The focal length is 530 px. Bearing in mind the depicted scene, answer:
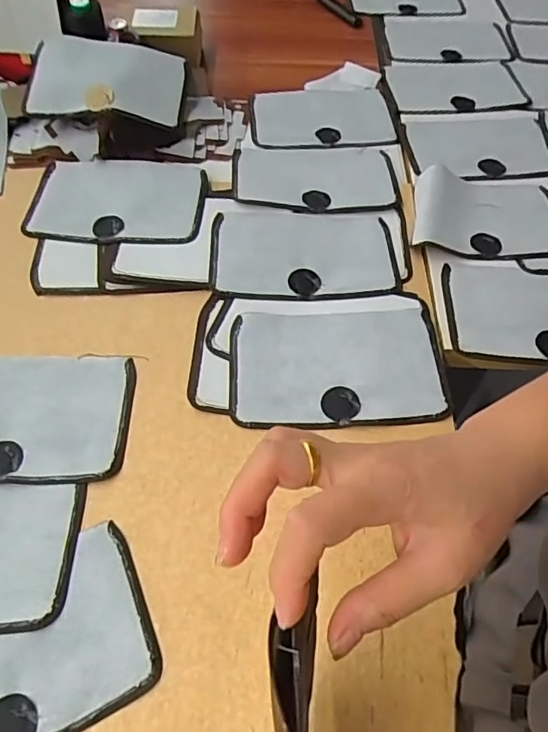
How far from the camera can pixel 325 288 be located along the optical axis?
2.009 feet

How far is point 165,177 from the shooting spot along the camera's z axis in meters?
0.703

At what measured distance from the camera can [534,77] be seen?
0.849 metres

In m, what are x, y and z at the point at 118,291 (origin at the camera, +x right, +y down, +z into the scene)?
(-0.179, -0.086, 0.611)

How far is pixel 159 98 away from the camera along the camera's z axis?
70.1 centimetres

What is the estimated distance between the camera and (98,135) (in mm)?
697

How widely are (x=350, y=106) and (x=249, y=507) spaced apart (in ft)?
2.499

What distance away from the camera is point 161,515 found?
474 mm

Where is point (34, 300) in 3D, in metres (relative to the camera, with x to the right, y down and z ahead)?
(-0.269, -0.074, 0.595)

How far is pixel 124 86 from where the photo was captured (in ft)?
2.278

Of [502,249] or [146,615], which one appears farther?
[502,249]

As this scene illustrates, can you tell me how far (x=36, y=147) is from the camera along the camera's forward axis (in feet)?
2.385

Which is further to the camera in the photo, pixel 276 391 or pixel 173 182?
pixel 173 182

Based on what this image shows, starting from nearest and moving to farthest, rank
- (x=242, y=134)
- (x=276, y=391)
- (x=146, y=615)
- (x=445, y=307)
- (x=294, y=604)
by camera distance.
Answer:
(x=294, y=604)
(x=146, y=615)
(x=276, y=391)
(x=445, y=307)
(x=242, y=134)

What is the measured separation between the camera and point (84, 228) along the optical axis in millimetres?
650

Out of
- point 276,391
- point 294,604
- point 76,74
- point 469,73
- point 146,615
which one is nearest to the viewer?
point 294,604

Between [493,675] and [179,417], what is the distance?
0.336m

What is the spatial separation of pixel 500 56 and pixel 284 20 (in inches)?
14.89

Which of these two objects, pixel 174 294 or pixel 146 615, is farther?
pixel 174 294

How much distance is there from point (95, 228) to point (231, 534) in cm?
54.3

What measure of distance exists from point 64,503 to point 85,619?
0.101 meters

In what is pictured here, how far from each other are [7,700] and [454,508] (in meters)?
0.377

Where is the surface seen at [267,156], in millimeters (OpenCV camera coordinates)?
(-9, -298, 754)
